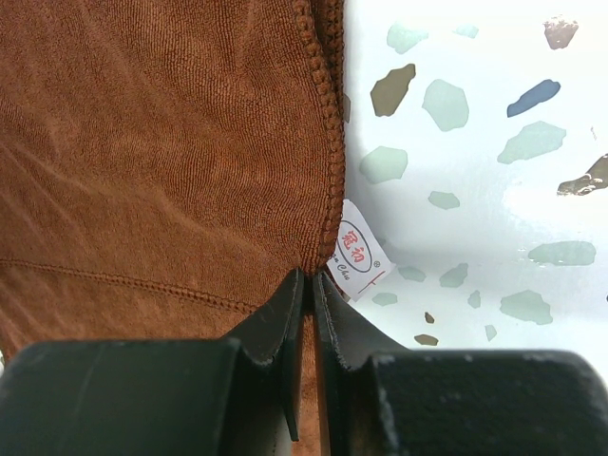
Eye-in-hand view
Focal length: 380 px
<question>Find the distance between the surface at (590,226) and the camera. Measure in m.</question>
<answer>0.130 m</answer>
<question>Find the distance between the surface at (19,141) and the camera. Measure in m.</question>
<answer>0.209 m</answer>
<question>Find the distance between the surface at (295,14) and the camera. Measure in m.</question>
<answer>0.128 m</answer>
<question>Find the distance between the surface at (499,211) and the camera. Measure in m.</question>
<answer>0.139 m</answer>
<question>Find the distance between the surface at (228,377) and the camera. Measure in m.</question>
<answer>0.032 m</answer>
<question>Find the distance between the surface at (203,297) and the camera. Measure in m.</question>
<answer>0.199 m</answer>
